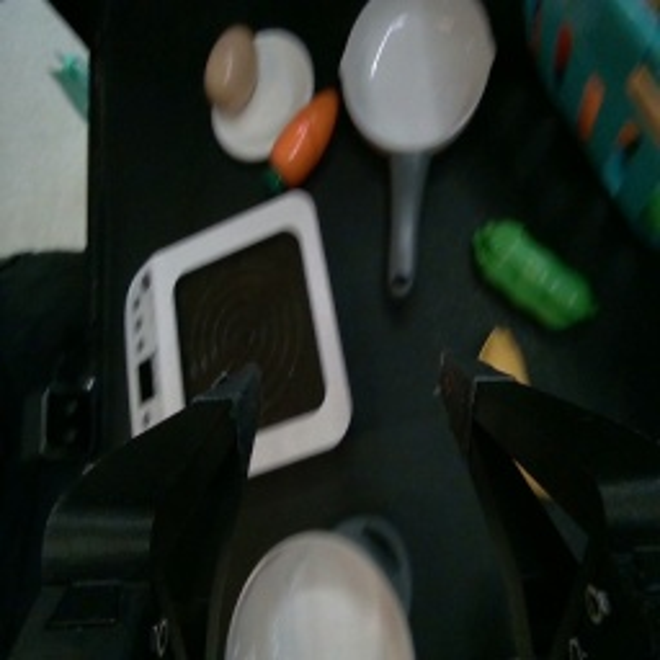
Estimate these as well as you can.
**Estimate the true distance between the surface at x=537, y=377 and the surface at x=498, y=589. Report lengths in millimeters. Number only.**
124

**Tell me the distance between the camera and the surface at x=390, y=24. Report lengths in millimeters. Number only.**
384

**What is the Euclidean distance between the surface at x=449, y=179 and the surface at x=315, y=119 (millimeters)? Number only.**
129

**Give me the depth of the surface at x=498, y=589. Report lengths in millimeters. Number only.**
300

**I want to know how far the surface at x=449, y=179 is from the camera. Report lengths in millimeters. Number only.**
363

